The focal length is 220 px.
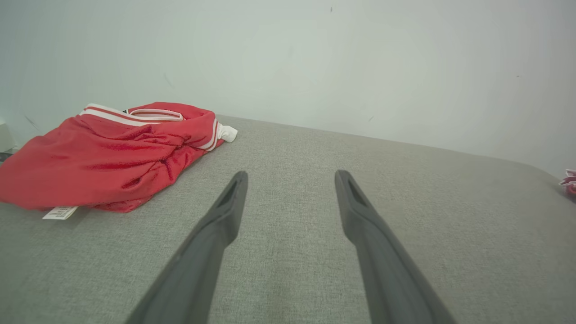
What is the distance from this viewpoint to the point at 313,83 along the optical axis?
59.8 centimetres

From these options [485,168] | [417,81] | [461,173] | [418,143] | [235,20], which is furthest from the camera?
[418,143]

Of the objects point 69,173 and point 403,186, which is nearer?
point 69,173

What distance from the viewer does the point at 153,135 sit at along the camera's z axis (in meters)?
0.26

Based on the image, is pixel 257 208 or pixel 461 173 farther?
pixel 461 173

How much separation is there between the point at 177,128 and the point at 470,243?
383mm

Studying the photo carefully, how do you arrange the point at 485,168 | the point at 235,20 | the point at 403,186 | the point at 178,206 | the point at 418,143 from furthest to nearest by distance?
the point at 418,143 > the point at 235,20 > the point at 485,168 > the point at 403,186 > the point at 178,206

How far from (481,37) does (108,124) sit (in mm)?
833

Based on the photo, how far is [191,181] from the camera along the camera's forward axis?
0.864 ft

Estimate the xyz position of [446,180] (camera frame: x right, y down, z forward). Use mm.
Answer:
(262, 16, 356)

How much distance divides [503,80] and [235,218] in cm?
86.5

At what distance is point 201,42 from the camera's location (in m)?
0.54

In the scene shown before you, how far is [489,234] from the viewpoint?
0.867 feet

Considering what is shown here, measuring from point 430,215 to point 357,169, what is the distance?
11.5 centimetres

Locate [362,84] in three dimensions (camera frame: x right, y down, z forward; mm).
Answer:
(204, -242, 601)

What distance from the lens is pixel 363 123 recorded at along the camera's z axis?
0.66m

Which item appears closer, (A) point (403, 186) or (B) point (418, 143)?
(A) point (403, 186)

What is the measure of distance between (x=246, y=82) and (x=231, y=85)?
0.136 feet

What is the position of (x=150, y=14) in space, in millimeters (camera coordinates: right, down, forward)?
(-337, -383, 505)

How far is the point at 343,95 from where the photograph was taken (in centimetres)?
61.6

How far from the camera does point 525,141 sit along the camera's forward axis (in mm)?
689

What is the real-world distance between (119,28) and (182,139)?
496mm

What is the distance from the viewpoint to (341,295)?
18.5cm
